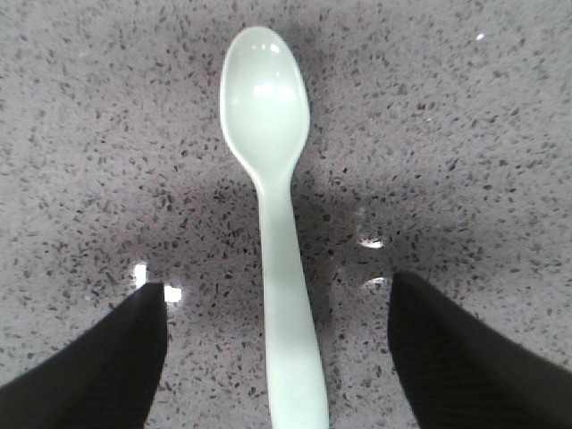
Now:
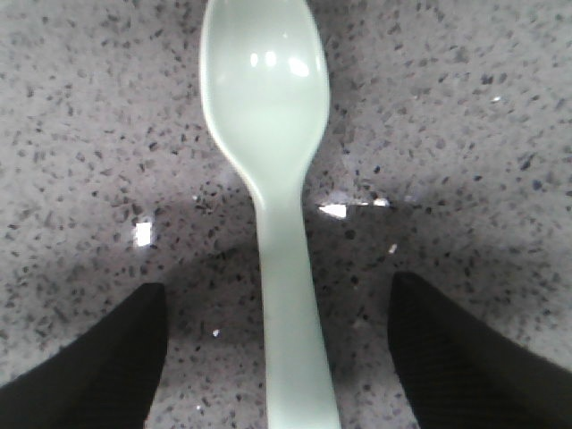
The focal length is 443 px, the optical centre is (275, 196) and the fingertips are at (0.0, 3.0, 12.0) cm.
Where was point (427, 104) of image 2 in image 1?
[379, 123]
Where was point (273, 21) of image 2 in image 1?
[269, 65]
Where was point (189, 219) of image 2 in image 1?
[208, 206]
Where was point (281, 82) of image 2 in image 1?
[276, 106]
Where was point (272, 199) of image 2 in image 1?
[269, 188]
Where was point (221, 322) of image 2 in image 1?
[231, 284]
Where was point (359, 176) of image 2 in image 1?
[332, 175]
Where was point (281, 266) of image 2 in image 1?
[276, 240]
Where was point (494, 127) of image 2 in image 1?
[428, 140]
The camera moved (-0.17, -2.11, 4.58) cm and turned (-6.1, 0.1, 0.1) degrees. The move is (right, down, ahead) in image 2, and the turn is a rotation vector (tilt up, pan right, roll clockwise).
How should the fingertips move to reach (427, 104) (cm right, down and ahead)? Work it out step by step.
Same point in image 1: (379, 123)
Lens distortion: small
Without the rotation = (379, 123) rotated by (6.1, -0.1, -0.1) degrees = (380, 73)
Parallax in x = 380 - 427 = -47 px
Pixels from centre = 380 - 275 = 105 px
Depth = (focal length × move right - pixels from centre × move ahead) / parallax = (443 × (-0.17) - 105 × 4.58) / (-47) = (-75.31 - 480.9) / (-47) = -556.21 / (-47) = 11.8 cm
Right of the camera = (x - centre x) × depth / focal length = (427 - 275) × 11.8 / 443 = 4.0 cm
Down from the camera = (y - centre y) × depth / focal length = (104 - 196) × 11.8 / 443 = -2.5 cm
From the fingertips = (right, down, depth) - fingertips = (4.0, -2.5, 11.8) - (0.0, 3.0, 12.0) = (4.0, -5.5, -0.2) cm
Between the fingers? no
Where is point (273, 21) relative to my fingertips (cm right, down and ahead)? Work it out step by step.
Same point in image 1: (269, 65)
Lens distortion: small
Without the rotation = (269, 65) rotated by (6.1, -0.1, -0.1) degrees = (268, 12)
Parallax in y = 12 - 21 = -9 px, too small to triangulate
Depth ≈ 10.7 cm
Right of the camera = (x - centre x) × depth / focal length = (273 - 275) × 10.7 / 443 = 0.0 cm
Down from the camera = (y - centre y) × depth / focal length = (21 - 196) × 10.7 / 443 = -4.2 cm
From the fingertips = (right, down, depth) - fingertips = (0.0, -4.2, 10.7) - (0.0, 3.0, 12.0) = (0.0, -7.2, -1.3) cm
Between the fingers? no
